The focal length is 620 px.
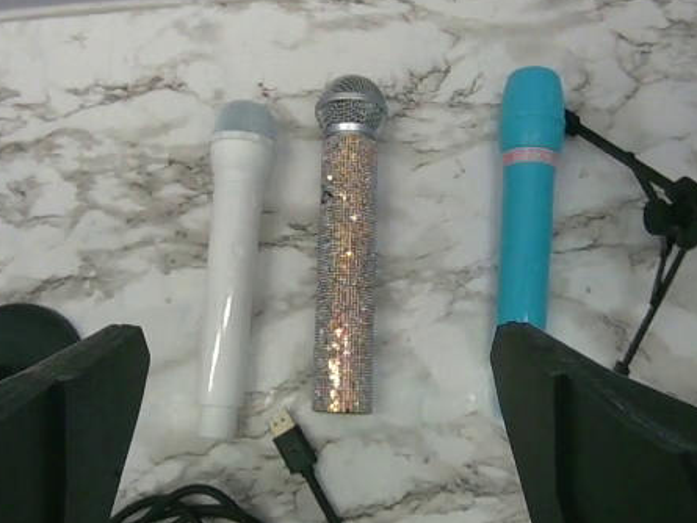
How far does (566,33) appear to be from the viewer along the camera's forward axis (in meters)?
0.47

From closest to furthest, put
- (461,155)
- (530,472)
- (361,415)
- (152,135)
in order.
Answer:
(530,472) < (361,415) < (461,155) < (152,135)

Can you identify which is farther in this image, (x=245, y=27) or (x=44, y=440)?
(x=245, y=27)

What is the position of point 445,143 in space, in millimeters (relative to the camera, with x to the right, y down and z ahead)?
(72, -88, 455)

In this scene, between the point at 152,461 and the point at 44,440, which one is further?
the point at 152,461

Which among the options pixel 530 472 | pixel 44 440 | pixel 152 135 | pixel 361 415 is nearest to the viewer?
pixel 44 440

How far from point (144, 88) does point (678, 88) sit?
1.345ft

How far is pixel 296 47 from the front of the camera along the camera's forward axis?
1.604ft

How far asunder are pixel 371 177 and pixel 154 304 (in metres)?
0.18

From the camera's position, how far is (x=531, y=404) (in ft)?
0.40

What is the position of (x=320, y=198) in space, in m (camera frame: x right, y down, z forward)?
(-0.021, -0.047, 0.454)

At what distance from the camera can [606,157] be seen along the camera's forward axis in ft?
1.44

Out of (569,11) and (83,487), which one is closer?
(83,487)

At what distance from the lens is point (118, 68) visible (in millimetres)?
502

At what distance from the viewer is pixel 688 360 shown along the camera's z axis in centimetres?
40.0

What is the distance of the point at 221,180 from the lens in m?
0.42

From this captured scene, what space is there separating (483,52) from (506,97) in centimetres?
6.8

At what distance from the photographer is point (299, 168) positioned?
0.46 m

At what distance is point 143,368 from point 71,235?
0.36m

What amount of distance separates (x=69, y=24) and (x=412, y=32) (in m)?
0.29

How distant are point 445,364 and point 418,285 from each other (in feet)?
0.19

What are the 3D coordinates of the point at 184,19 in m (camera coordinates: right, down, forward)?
(-0.137, -0.202, 0.508)

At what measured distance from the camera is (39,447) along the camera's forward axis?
0.322 feet
